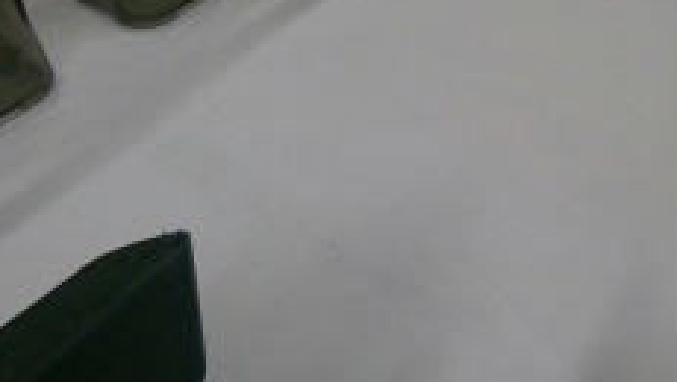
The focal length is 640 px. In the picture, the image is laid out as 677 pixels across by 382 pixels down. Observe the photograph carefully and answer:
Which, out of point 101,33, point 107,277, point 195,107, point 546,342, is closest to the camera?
point 107,277

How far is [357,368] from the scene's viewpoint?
14.0 cm

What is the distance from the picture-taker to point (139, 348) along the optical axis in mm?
73

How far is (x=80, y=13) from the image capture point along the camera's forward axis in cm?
22.4

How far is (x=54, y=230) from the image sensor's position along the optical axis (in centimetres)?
16.7

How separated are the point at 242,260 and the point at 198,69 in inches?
2.93

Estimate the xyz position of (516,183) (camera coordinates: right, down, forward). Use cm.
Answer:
(5.0, -0.2, 17.3)

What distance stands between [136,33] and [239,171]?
0.071 meters

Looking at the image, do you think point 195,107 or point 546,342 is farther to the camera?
point 195,107

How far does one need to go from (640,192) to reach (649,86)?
0.165ft

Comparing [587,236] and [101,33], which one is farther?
[101,33]

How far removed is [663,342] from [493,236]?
1.94 inches

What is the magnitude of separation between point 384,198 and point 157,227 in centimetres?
5.7

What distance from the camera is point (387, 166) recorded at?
179 millimetres

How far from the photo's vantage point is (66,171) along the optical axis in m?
0.180

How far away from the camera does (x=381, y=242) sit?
0.161 metres

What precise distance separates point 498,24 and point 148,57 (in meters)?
0.116

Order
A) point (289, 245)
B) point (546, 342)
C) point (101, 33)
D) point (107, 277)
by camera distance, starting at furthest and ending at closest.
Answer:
point (101, 33) → point (289, 245) → point (546, 342) → point (107, 277)

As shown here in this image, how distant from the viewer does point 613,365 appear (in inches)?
5.39

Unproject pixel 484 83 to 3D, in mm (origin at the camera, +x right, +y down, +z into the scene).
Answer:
(47, -35, 201)

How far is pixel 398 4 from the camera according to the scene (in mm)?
229

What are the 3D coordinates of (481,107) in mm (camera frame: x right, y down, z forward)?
(44, -26, 194)

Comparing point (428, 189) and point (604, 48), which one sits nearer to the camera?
point (428, 189)
